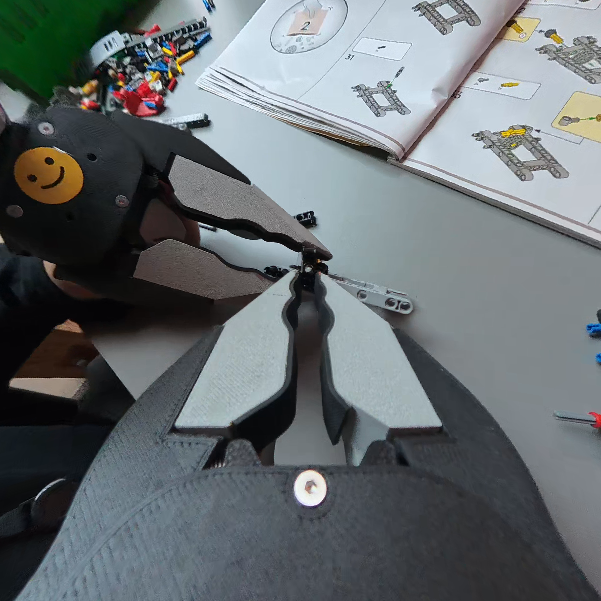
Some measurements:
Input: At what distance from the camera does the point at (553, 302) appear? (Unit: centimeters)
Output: 15.9 cm
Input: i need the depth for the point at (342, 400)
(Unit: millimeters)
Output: 70 mm
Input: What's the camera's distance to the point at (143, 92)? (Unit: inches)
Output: 13.2 in
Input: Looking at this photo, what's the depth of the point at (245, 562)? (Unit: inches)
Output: 1.6 in
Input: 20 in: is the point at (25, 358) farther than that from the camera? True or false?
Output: false
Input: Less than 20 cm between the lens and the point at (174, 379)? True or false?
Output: true
